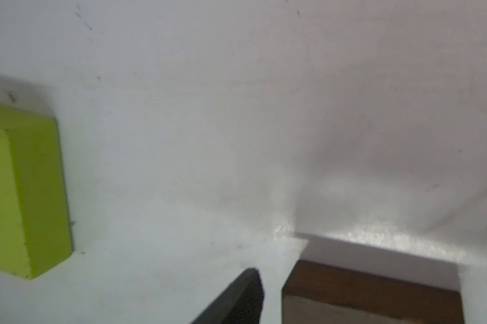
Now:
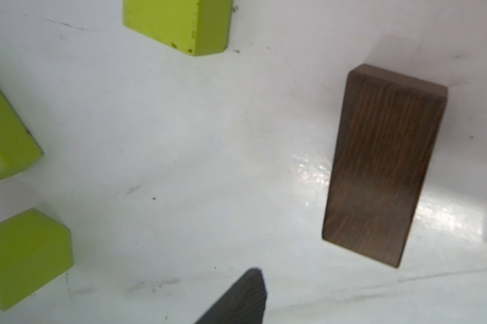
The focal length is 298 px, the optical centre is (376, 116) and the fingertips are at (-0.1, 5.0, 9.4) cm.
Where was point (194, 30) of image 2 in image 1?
[27, 261]
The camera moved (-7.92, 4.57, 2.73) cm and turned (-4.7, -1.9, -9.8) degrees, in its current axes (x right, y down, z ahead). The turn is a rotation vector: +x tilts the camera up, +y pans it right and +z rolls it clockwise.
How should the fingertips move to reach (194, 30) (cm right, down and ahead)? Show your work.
Same point in image 1: (27, 261)
Lens distortion: small
Corrected for the turn = (27, 261) rotated by (4.7, 1.9, 9.8) degrees = (42, 171)
Shift in x = 42 - 194 = -152 px
Pixels from centre = 42 - 376 = -334 px
Depth = (focal length * move right - pixels from centre * move ahead) / shift = (298 * (-7.92) - (-334) * 2.73) / (-152) = (-2360.16 - (-911.82)) / (-152) = -1448.34 / (-152) = 9.5 cm
Right of the camera ~ -5.9 cm
Down from the camera ~ -2.6 cm
Offset = (right, down, depth) - fingertips = (-5.9, -2.6, 9.5) - (-0.1, 5.0, 9.4) = (-5.8, -7.6, 0.1) cm
Between the fingers? no
